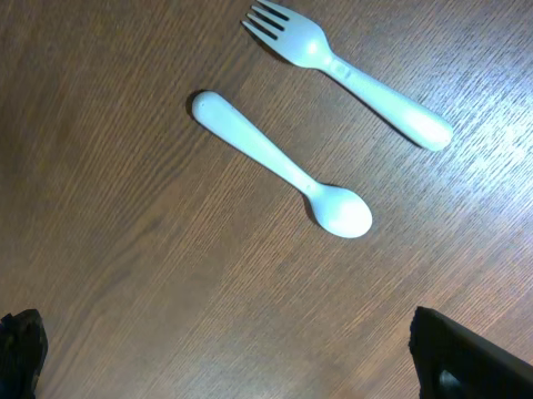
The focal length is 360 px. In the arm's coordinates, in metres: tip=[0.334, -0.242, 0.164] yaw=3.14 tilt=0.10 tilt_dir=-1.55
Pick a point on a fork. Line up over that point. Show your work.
Fork: at (294, 37)
Where the gripper would land: (221, 168)
Gap right in the picture ≈ 0.044 m
Gap up in the picture ≈ 0.086 m
Picture right, in the arm's axes = (cos(yaw), sin(yaw)) = (cos(3.14), sin(3.14)) = (-1.000, 0.002)
Picture up, in the arm's axes = (-sin(yaw), cos(yaw)) = (-0.002, -1.000)
Move = gap right · picture right + gap up · picture up = 0.044 · (-1.000, 0.002) + 0.086 · (-0.002, -1.000) = (-0.044, -0.086) m
Target = tip + move = (0.334, -0.242) + (-0.044, -0.086) = (0.290, -0.328) m
Distance to move = √((-0.044)² + (-0.086)²) = 0.097 m
Lined up already (within 0.02 m)? 0.097 ≥ 0.02, so no
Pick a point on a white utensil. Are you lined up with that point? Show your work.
White utensil: at (341, 211)
Where the gripper would land: (221, 168)
Gap right in the picture ≈ 0.086 m
Gap up in the picture ≈ -0.029 m
Picture right, in the arm's axes = (cos(yaw), sin(yaw)) = (cos(3.14), sin(3.14)) = (-1.000, 0.002)
Picture up, in the arm's axes = (-sin(yaw), cos(yaw)) = (-0.002, -1.000)
Move = gap right · picture right + gap up · picture up = 0.086 · (-1.000, 0.002) + (-0.029) · (-0.002, -1.000) = (-0.086, 0.029) m
Target = tip + move = (0.334, -0.242) + (-0.086, 0.029) = (0.248, -0.213) m
Distance to move = √((-0.086)² + 0.029²) = 0.091 m
Lined up (within 0.02 m)? 0.091 ≥ 0.02, so no
